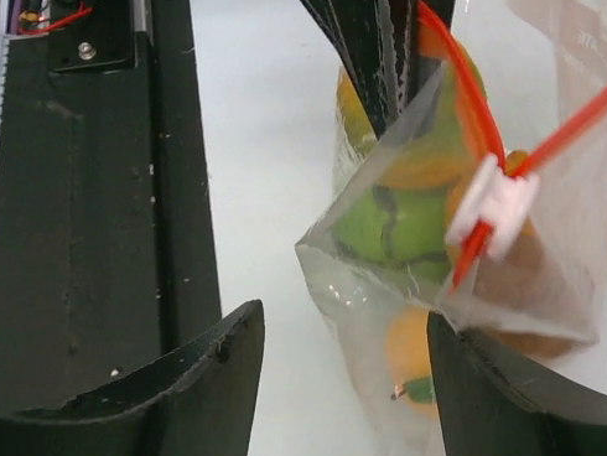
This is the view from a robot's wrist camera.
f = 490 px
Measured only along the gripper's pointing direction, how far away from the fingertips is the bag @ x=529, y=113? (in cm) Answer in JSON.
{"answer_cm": 26.7}

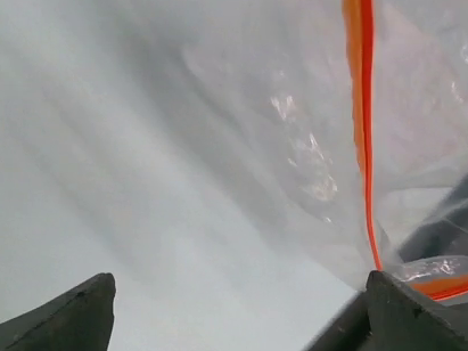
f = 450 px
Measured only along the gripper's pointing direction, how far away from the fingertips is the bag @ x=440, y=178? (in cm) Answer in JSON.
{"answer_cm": 22.3}

